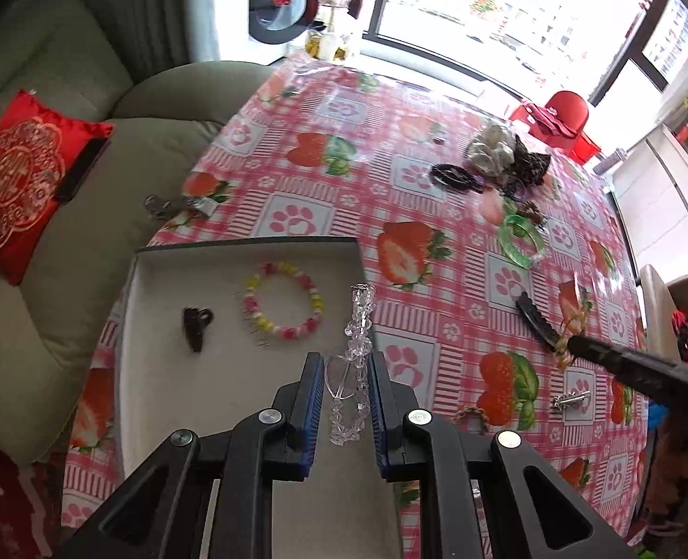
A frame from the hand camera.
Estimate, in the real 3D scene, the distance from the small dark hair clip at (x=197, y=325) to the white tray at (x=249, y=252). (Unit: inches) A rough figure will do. Approximately 3 inches
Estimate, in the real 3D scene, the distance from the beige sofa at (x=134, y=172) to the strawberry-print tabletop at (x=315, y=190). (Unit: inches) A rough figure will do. Approximately 14 inches
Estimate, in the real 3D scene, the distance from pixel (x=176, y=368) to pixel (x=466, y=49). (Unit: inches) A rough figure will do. Approximately 100 inches
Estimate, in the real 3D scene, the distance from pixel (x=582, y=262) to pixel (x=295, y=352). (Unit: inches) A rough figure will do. Approximately 17 inches
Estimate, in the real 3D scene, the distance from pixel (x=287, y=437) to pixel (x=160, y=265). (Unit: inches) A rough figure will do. Approximately 9 inches
